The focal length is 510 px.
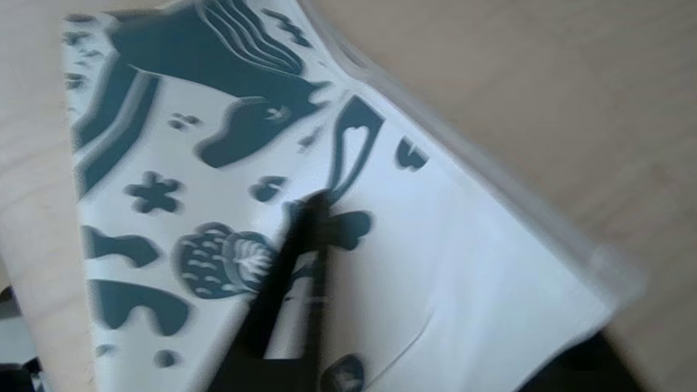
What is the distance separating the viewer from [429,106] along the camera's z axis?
0.659 feet

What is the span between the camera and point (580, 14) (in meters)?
0.20

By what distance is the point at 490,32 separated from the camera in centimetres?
20.8

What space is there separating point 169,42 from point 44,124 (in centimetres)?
6.8

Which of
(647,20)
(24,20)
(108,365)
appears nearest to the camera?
(108,365)

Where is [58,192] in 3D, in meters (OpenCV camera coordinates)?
(-0.122, -0.001, 0.216)

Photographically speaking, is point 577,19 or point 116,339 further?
point 577,19

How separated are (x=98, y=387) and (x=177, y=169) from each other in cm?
8.4

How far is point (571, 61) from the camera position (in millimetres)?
196

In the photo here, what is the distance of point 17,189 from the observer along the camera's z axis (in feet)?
0.73

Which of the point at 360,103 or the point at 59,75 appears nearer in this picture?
the point at 360,103

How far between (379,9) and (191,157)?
10.1cm

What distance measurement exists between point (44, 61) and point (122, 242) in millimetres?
110

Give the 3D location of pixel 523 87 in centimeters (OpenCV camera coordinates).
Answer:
(6.8, -4.2, 19.6)

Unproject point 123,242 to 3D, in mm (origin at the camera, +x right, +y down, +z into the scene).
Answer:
(-83, 17, 187)

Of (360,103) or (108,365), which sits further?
(360,103)

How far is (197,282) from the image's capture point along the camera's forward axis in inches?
7.00

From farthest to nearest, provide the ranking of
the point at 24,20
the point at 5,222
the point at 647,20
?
the point at 24,20
the point at 5,222
the point at 647,20

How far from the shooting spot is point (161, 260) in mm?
183

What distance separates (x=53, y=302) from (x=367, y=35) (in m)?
0.17

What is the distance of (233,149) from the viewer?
0.20 meters

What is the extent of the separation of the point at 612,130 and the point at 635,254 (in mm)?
47

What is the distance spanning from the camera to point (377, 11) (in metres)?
0.22
